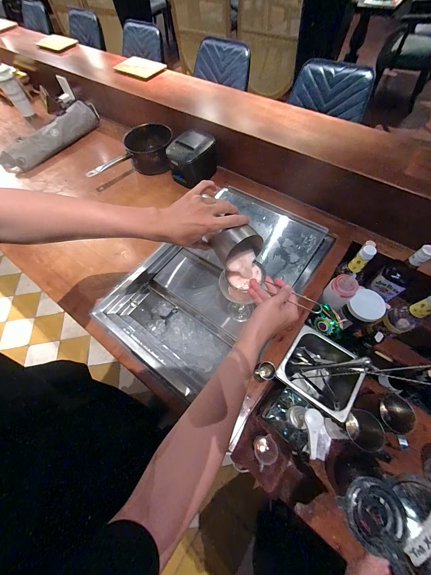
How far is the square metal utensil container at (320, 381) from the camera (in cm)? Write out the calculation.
Edges: (286, 352), (357, 396)
Real size ≈ 21.7 cm
Size in the image = √((357 - 286)² + (396 - 352)²) = 84 px
Focal length ≈ 230 px
Depth = focal length · real size / size in the image = 230 · 21.7 / 84 = 59.4 cm
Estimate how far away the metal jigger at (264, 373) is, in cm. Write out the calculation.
Edges: (254, 372), (275, 372)
Real size ≈ 4.7 cm
Size in the image = 275 - 254 = 21 px
Depth = focal length · real size / size in the image = 230 · 4.7 / 21 = 51.5 cm
